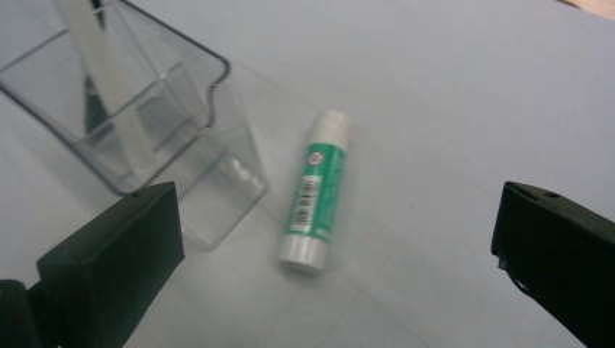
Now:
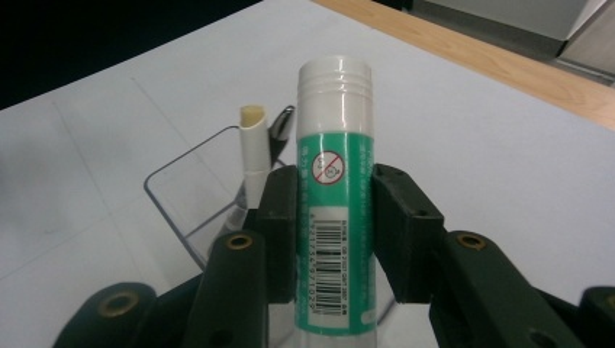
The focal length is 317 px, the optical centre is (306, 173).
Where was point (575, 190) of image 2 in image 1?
[461, 39]
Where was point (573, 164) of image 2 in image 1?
[463, 16]
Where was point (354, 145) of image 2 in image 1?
moved
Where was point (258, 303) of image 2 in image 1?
on the gripper
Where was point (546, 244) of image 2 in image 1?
[429, 89]
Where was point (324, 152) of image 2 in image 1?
moved
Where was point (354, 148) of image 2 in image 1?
moved
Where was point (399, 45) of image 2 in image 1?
out of view
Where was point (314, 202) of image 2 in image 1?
moved
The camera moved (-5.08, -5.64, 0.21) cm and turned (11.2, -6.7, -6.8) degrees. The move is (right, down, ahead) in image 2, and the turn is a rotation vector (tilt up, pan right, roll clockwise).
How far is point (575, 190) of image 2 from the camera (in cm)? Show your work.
In image 1: (461, 39)
Lens distortion: small
With the camera's turn undone = (461, 39) rotated by (-11.2, 6.7, 6.8) degrees = (511, 122)
Shift in y = 122 - 190 = -68 px
Pixels from centre = 122 - 173 = -51 px
Depth = (focal length · move down - pixels from centre · move ahead) / shift = (317 · (-5.64) - (-51) · 0.21) / (-68) = (-1787.88 - (-10.71)) / (-68) = -1777.17 / (-68) = 26.1 cm
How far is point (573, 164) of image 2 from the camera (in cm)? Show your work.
In image 1: (463, 16)
Lens distortion: small
With the camera's turn undone = (463, 16) rotated by (-11.2, 6.7, 6.8) degrees = (513, 100)
Shift in y = 100 - 164 = -64 px
Pixels from centre = 100 - 173 = -73 px
Depth = (focal length · move down - pixels from centre · move ahead) / shift = (317 · (-5.64) - (-73) · 0.21) / (-64) = (-1787.88 - (-15.33)) / (-64) = -1772.55 / (-64) = 27.7 cm
